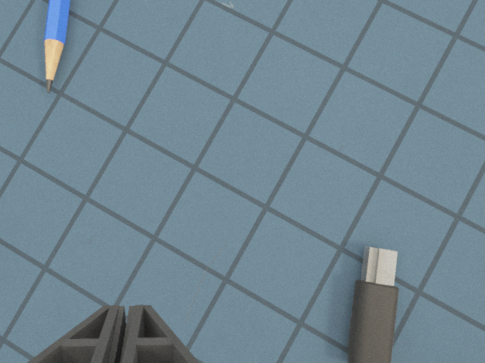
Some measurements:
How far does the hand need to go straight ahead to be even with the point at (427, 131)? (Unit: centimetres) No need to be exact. Estimated 13 cm.
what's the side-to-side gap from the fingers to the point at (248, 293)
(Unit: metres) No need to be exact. 0.04 m right to line up with the point at (248, 293).
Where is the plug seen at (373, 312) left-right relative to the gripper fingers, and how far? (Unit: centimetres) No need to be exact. Close to 9 cm right.
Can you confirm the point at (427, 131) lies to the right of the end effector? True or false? True.
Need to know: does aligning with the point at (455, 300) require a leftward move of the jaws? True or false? False.
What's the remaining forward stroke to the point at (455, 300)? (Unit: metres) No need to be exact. Something like 0.09 m.
